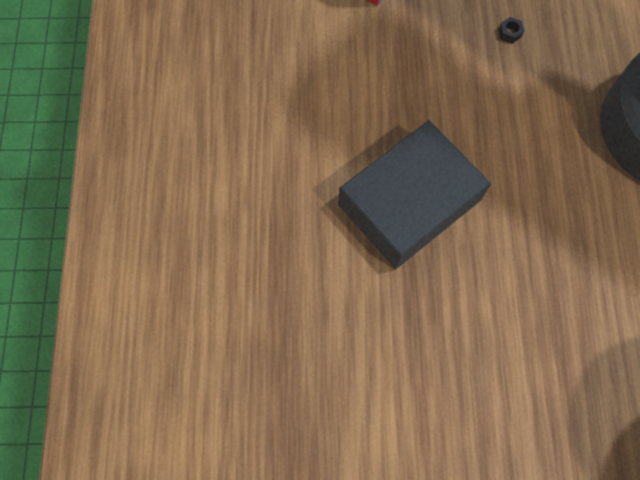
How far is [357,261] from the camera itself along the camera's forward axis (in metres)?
0.363

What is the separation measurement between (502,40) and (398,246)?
6.26 inches

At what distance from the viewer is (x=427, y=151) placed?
1.169 feet

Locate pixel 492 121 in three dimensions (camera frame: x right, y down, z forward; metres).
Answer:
(0.100, -0.069, 0.391)

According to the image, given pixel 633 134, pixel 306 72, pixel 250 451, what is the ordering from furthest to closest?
pixel 306 72
pixel 633 134
pixel 250 451

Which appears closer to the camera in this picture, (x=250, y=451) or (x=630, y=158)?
(x=250, y=451)

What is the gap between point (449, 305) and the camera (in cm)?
35.6

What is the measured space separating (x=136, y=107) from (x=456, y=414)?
0.811 ft

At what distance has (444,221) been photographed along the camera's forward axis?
34.5 centimetres

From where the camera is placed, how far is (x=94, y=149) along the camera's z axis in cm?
38.4

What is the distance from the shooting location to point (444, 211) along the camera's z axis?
1.134 ft

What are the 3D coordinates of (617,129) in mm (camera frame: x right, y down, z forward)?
(162, -60, 367)

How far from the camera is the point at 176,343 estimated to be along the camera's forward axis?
34.9cm

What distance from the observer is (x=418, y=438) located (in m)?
0.334

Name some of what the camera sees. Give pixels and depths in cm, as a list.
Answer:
- box [412, 193]: 34.9 cm

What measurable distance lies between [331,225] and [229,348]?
86mm

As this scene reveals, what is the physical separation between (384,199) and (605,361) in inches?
5.56

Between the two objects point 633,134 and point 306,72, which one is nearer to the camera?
point 633,134
